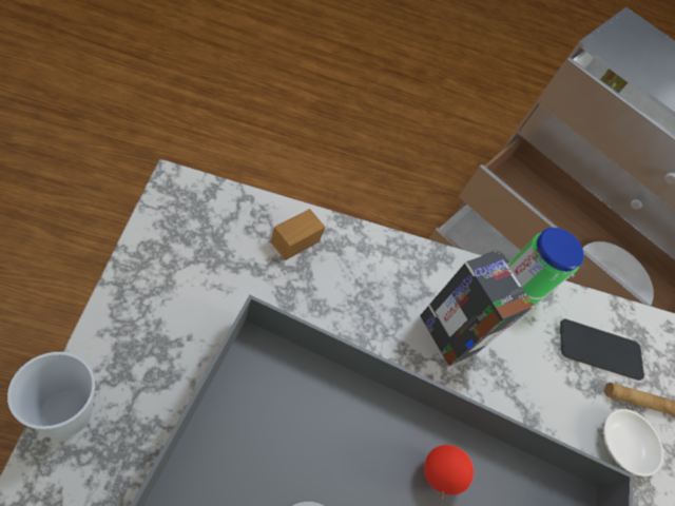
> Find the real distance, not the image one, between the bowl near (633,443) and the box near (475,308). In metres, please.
0.376 m
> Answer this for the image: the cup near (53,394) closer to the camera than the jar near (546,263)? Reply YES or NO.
YES
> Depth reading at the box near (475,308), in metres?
0.782 m
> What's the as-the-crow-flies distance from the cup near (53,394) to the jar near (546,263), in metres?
0.740 m
